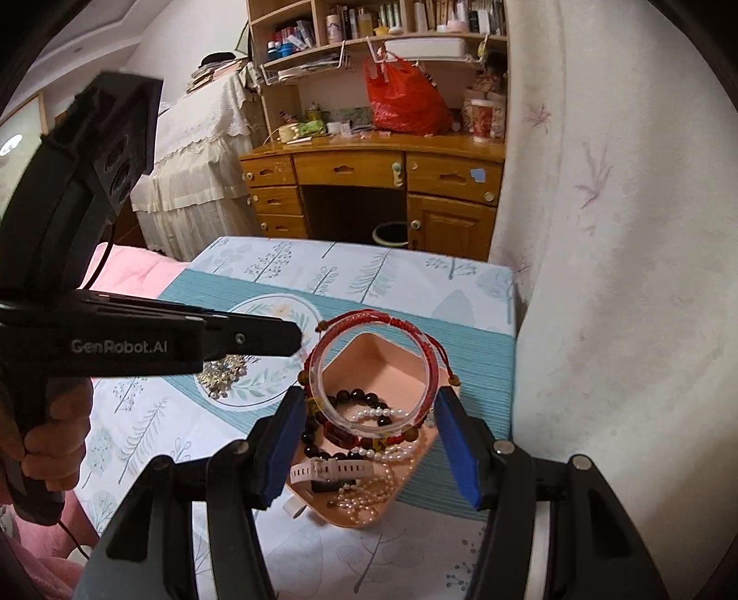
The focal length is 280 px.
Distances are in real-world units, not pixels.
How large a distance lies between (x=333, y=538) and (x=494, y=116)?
4.073 feet

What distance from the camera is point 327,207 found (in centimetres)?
134.1

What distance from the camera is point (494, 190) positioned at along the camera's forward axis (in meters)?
0.800

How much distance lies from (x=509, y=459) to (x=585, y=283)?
145 millimetres

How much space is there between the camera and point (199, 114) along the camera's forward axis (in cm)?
107.1

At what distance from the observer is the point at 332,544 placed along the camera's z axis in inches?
7.70

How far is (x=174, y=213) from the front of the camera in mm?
1445

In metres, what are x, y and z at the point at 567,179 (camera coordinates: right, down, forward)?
(0.156, -0.110, 0.163)

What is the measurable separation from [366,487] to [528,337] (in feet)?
0.755

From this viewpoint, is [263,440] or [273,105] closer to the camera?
[263,440]

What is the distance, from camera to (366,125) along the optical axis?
111.7 cm

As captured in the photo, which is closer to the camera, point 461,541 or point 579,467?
point 579,467

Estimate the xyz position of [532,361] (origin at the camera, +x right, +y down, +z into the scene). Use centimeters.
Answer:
(16.4, 4.4, 24.9)

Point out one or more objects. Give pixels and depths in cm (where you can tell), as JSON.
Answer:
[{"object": "red braided cord bracelet", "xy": [431, 360]}, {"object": "white watch strap", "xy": [332, 471], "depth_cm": 20.1}, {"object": "clear bangle", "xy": [369, 369]}, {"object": "dark bead bracelet", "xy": [355, 397]}]

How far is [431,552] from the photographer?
0.182 metres

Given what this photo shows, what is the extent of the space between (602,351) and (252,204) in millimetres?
1592

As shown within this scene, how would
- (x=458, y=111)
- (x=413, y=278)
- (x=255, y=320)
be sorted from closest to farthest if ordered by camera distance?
(x=255, y=320), (x=413, y=278), (x=458, y=111)

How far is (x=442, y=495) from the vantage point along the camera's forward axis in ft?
0.723
